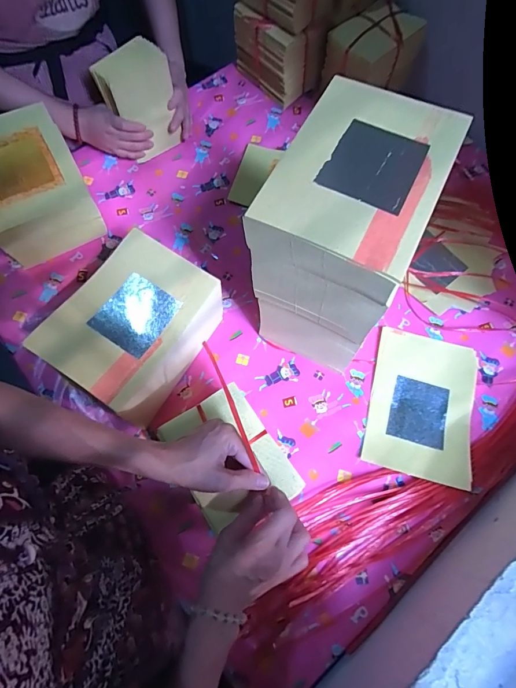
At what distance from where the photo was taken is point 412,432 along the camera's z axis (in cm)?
59.8

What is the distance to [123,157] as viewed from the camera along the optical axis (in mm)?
752

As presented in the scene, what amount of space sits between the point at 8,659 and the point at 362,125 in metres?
0.51

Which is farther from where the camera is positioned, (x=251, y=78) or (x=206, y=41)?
(x=206, y=41)

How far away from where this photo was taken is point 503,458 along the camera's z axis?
576mm

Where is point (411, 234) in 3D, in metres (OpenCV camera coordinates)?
(0.146, -0.104, 0.353)

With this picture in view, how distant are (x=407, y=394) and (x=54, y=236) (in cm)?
65.5

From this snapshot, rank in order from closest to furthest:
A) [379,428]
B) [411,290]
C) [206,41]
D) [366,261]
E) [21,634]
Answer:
[21,634] → [366,261] → [379,428] → [411,290] → [206,41]

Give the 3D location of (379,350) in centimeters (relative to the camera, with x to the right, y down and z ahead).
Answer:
(21.1, 1.2, 64.5)

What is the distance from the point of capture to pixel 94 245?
70.2cm

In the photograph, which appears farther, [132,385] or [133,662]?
[132,385]

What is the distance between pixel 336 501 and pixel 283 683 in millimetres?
234

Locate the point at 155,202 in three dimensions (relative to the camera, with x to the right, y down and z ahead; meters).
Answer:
(-0.203, -0.283, 0.741)

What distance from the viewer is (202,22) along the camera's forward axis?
1155 millimetres

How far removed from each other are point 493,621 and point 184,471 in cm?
37.6

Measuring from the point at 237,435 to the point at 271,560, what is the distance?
0.13 m

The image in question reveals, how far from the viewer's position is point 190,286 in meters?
0.54

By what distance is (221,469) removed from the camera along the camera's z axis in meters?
0.39

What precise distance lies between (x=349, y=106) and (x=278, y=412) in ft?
1.42

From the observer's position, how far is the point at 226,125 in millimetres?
800

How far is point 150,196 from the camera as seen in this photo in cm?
74.3

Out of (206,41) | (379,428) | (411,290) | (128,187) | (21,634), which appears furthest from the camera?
(206,41)

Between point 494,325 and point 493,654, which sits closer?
point 493,654
